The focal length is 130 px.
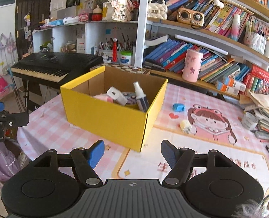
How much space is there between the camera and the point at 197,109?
19.77 inches

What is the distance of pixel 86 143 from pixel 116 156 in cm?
8.4

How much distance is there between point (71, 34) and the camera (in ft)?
3.409

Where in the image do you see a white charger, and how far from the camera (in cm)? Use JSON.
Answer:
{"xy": [116, 96], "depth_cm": 35.4}

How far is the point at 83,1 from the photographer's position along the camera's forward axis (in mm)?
837

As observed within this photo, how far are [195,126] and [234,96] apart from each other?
416 mm

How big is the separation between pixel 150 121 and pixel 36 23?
6.216 ft

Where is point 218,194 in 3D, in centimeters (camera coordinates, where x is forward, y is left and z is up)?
(3.9, -3.5, -3.5)

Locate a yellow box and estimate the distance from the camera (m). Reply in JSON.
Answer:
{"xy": [108, 117], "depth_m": 0.283}

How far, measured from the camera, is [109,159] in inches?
11.20

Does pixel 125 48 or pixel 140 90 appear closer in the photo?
pixel 140 90

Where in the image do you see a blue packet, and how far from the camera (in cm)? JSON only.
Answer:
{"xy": [178, 107], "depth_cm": 45.9}

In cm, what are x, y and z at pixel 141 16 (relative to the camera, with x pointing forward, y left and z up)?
(55.1, -3.6, 45.9)

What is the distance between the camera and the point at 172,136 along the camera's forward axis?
0.364 meters

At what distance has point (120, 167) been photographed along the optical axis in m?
0.271

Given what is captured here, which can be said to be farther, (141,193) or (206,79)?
(206,79)

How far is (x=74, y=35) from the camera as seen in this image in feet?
3.436

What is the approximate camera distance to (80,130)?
1.142 ft

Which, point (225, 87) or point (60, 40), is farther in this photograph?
point (60, 40)

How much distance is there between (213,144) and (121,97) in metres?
0.306
